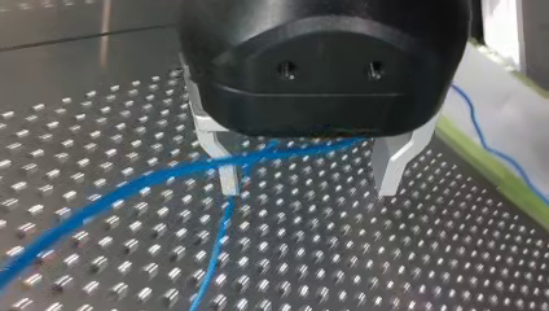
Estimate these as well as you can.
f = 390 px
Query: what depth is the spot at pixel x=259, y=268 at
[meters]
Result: ~0.261 m
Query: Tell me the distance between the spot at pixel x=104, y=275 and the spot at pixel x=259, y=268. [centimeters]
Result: ~9.4 cm
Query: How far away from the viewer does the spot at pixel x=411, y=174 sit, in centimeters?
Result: ~39.8 cm
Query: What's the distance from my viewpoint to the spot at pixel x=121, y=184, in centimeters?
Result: ~26.2 cm
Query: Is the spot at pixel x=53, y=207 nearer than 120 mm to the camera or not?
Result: No
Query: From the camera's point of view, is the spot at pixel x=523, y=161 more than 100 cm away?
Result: No
